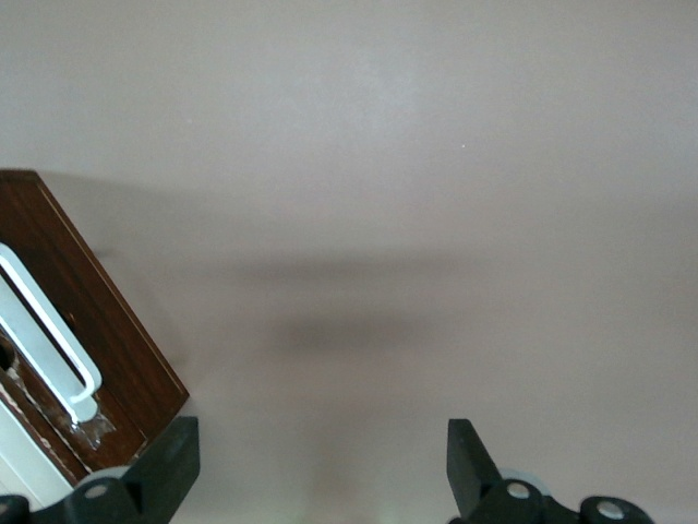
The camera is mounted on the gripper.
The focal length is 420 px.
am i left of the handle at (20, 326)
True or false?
false
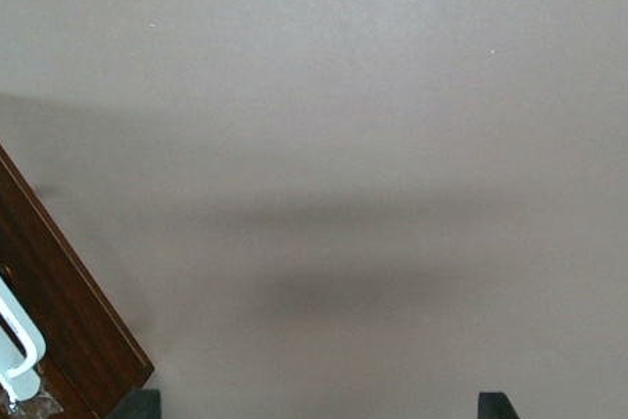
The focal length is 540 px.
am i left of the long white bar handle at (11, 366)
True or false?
false
